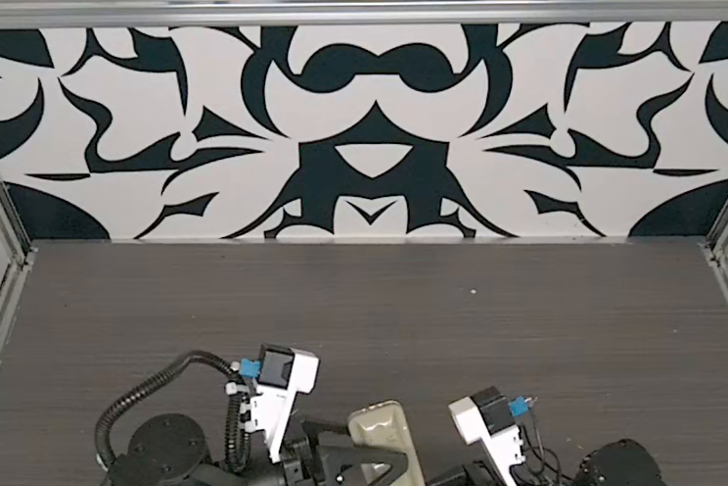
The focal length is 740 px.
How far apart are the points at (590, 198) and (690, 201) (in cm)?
16.1
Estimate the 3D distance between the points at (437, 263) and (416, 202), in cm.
10.7
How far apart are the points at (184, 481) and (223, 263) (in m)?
0.721
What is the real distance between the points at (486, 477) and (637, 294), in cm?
68.9
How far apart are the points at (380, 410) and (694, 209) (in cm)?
85.3
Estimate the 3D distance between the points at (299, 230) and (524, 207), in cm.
37.8
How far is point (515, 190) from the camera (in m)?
1.209
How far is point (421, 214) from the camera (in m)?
1.235
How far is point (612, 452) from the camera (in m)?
0.603
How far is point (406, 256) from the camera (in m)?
1.273
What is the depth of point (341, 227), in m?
1.261
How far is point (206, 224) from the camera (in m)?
1.244
